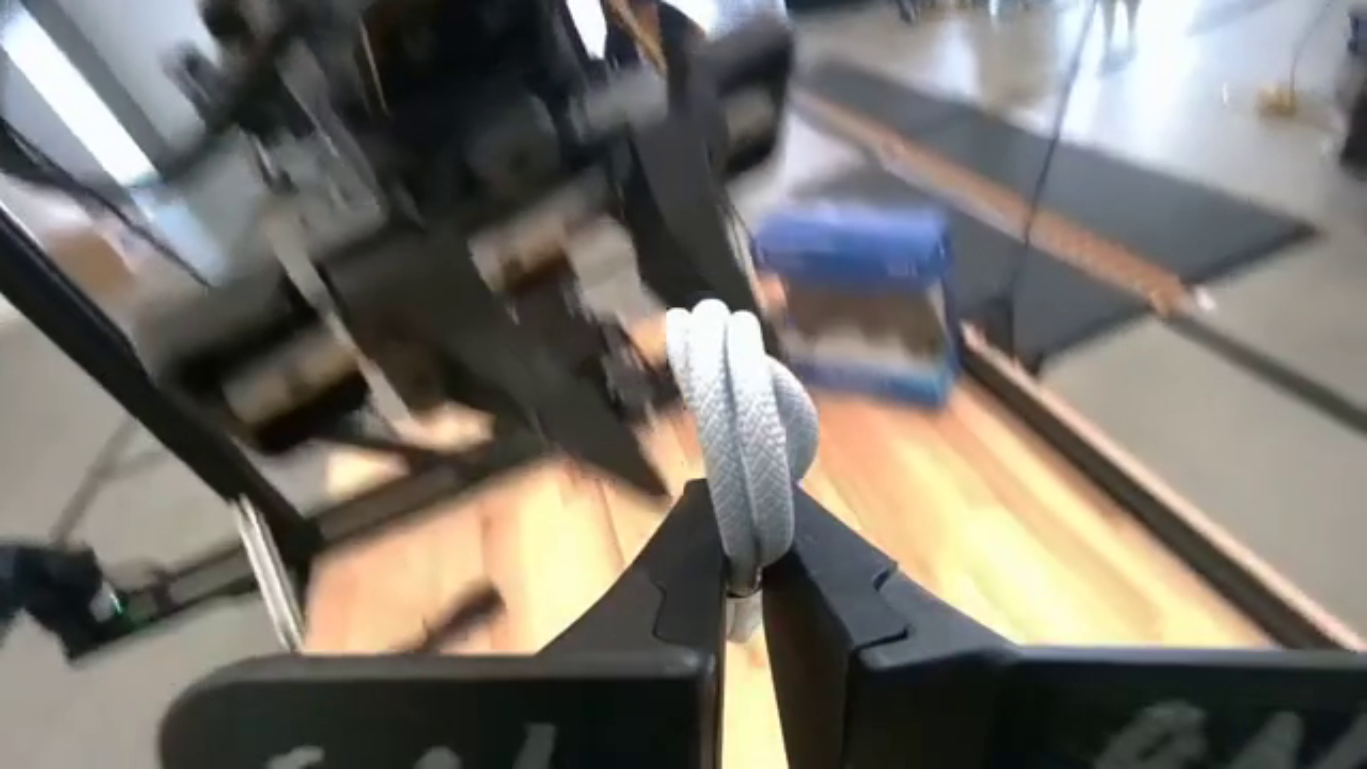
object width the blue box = 156 mm
